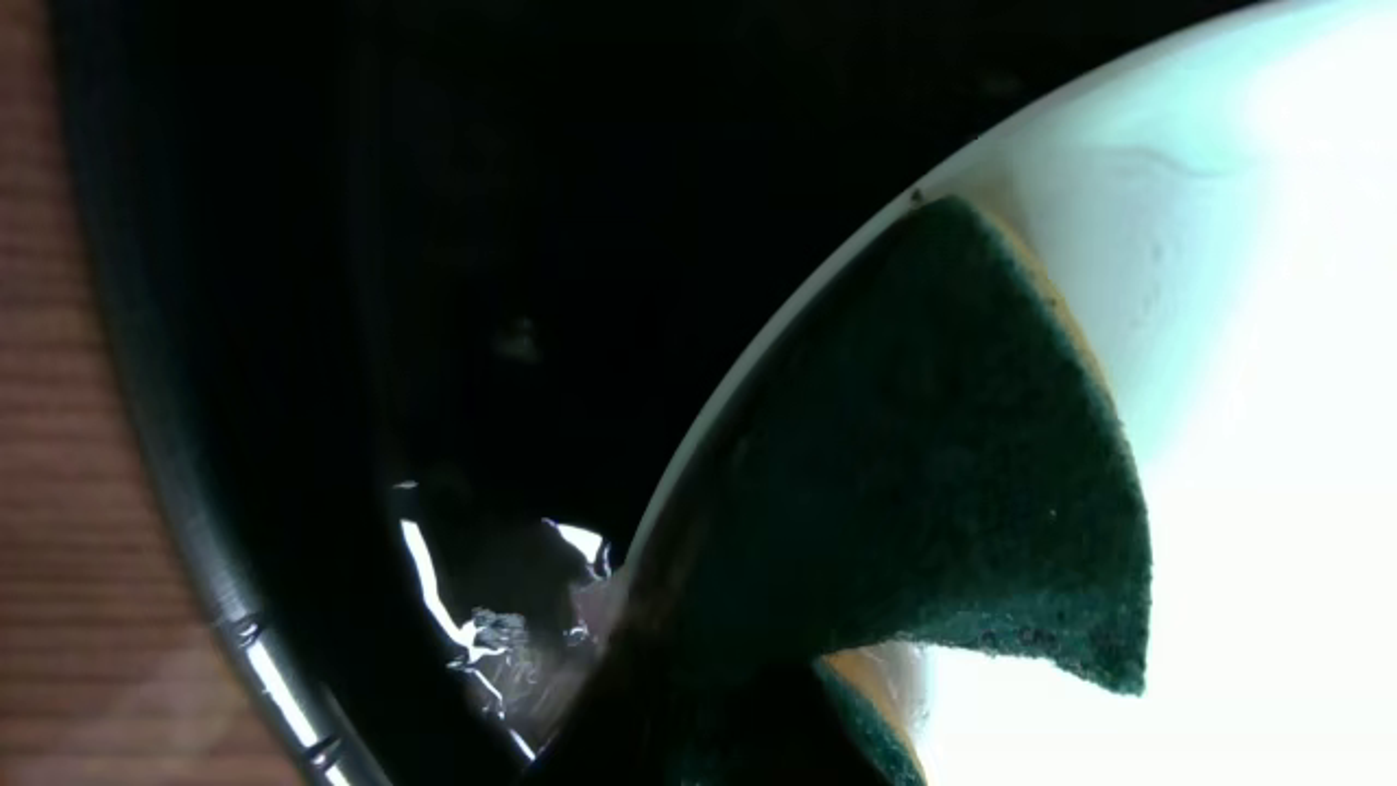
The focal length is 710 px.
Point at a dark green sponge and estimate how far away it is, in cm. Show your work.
Location: (920, 509)
Endpoints: (910, 638), (919, 208)
Size in the image = √((919 − 910)² + (638 − 208)²) = 430 px
Real size ≈ 5.6 cm
Depth = focal length × real size / size in the image = 710 × 5.6 / 430 = 9.2 cm
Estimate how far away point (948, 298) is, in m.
0.088
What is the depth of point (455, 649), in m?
0.107
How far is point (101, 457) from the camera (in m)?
0.093
